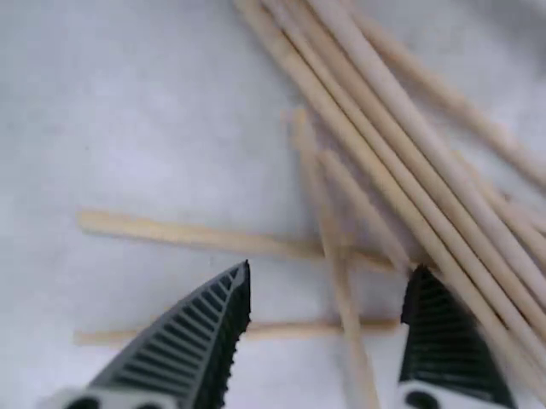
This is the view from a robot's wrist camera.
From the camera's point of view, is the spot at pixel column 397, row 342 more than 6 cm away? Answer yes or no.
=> Yes.
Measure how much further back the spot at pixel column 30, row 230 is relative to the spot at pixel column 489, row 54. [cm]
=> 2.7 cm.
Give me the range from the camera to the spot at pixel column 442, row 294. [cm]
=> 10.5 cm.
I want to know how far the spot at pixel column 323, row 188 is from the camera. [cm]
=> 11.7 cm.
